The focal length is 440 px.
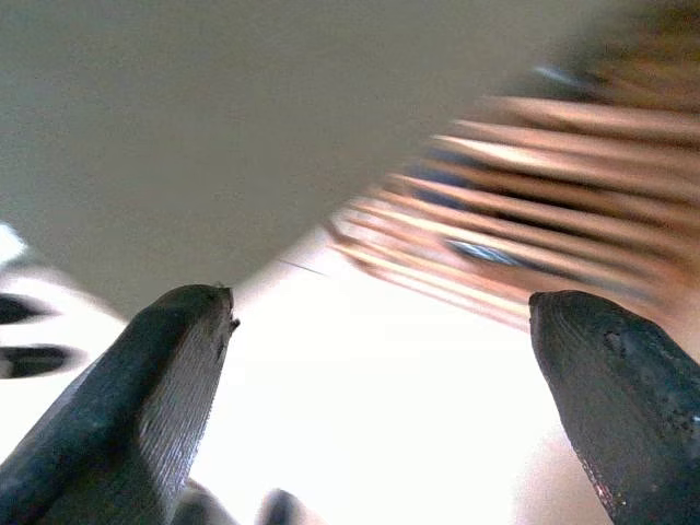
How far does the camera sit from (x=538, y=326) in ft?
0.318

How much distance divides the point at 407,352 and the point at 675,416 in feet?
2.584

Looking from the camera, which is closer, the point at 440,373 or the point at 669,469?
the point at 669,469

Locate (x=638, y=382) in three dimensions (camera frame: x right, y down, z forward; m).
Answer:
(0.042, 0.018, 0.065)

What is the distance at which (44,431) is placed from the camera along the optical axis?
57mm

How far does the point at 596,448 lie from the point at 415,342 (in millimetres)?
770

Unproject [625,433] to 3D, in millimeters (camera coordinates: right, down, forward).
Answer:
(43, 27, 68)

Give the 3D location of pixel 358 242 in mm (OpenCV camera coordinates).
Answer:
(17, -32, 943)

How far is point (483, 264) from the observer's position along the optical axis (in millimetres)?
838

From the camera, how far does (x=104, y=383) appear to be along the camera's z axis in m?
0.061

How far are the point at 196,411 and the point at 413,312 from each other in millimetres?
793

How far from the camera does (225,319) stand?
0.096 m

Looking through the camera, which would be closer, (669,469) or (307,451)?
(669,469)

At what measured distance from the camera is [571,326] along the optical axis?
82mm

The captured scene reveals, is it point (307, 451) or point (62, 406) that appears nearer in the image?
point (62, 406)

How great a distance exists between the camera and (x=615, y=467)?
71 millimetres

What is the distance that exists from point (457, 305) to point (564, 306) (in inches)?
30.18

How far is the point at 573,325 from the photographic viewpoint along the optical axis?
8.1cm

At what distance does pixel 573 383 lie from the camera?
82 mm

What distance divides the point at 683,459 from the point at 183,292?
0.085m

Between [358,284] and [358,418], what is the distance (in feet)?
0.859
